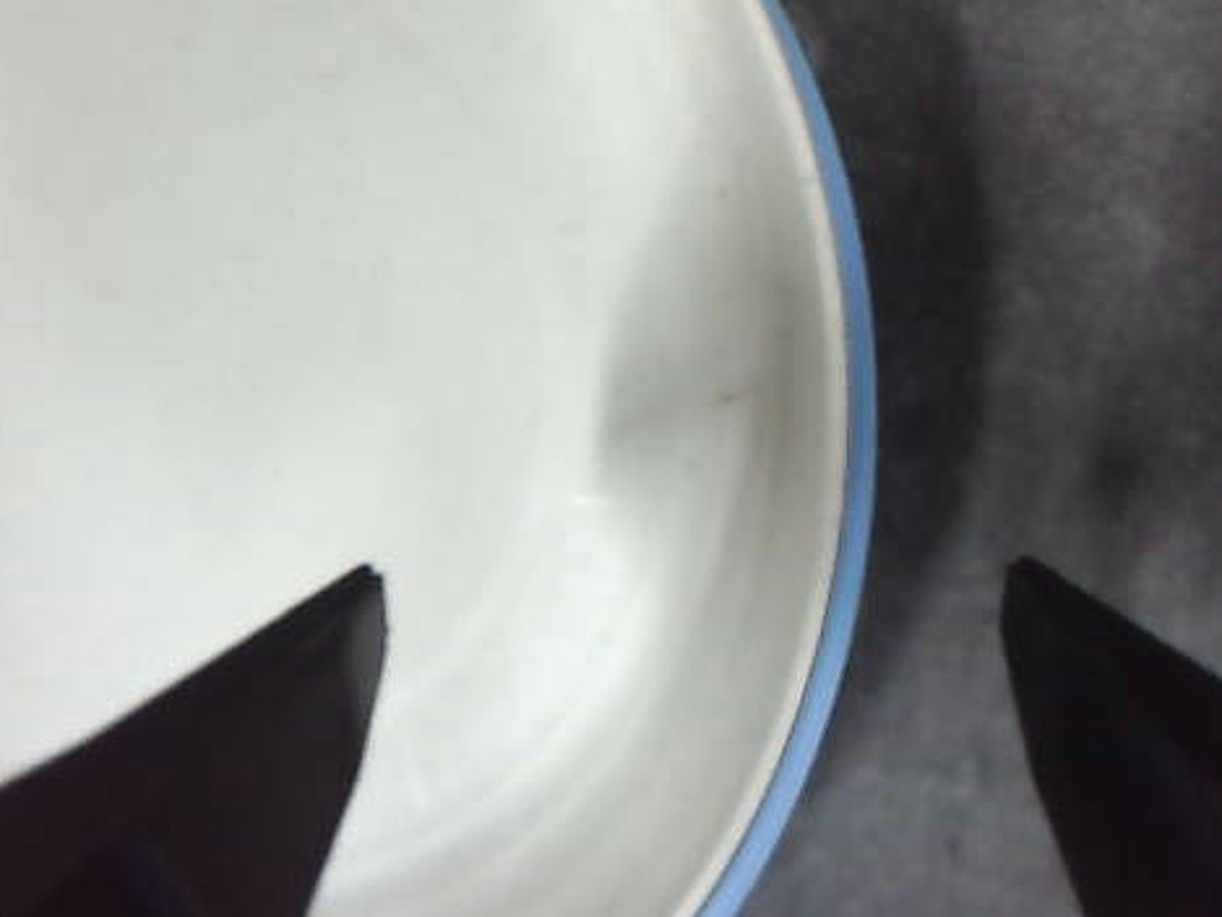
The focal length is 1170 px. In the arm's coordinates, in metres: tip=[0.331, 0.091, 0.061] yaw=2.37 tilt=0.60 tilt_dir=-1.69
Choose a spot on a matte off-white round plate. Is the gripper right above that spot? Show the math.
Matte off-white round plate: pixel (342, 186)
Going straight down, the gripper lands at: (753, 583)
Gap right in the image ≈ -0.068 m
Gap up in the image ≈ 0.054 m
Image right, in the arm's axes = (cos(yaw), sin(yaw)) = (cos(2.37), sin(2.37)) = (-0.717, 0.697)
Image up, in the arm's axes = (-sin(yaw), cos(yaw)) = (-0.697, -0.717)
Move = gap right · image right + gap up · image up = -0.068 · (-0.717, 0.697) + 0.054 · (-0.697, -0.717) = (0.011, -0.086) m
New position = tip + move = (0.331, 0.091) + (0.011, -0.086) = (0.342, 0.005) m
Distance to move = √(0.011² + (-0.086)²) = 0.087 m
Lined up (within 0.02 m)? 0.087 ≥ 0.02, so no
